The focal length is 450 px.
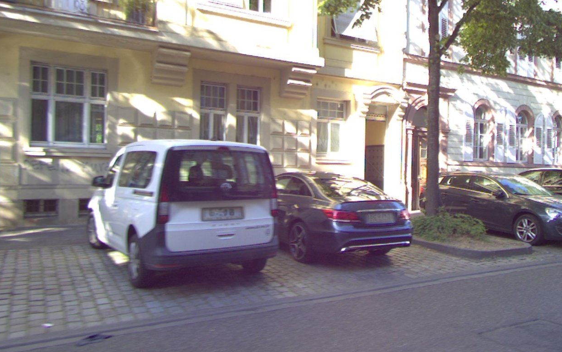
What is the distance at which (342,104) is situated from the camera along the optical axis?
48.3 ft

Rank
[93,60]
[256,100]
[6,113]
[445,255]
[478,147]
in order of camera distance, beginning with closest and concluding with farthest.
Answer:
[445,255]
[6,113]
[93,60]
[256,100]
[478,147]

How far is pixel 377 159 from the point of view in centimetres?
1607

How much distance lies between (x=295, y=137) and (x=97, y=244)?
707cm

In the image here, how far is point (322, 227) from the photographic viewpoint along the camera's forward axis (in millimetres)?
6647

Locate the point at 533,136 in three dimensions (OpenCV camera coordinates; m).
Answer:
(10.99, -1.67, 19.07)

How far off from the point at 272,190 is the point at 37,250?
4.52 metres

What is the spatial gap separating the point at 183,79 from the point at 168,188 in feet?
24.0

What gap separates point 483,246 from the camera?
8.29m

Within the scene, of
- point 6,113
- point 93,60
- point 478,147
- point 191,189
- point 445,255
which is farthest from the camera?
point 478,147

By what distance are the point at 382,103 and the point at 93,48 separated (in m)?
9.23

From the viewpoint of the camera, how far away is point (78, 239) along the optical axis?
8752 millimetres

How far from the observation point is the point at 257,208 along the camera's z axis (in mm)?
5832

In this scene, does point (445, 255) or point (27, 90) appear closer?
point (445, 255)

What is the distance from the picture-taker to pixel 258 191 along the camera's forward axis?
5.72 m

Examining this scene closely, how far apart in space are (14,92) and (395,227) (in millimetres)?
8771

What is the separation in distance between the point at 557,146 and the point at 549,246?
14072 millimetres

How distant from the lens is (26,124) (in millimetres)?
10485

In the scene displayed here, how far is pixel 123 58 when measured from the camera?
1128 cm

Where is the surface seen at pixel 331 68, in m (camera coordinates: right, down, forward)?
(1.60, -3.26, 14.00)

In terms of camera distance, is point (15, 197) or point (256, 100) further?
point (256, 100)

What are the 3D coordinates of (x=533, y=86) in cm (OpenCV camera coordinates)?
(1111, -379, 1916)

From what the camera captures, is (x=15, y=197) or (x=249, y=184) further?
(x=15, y=197)
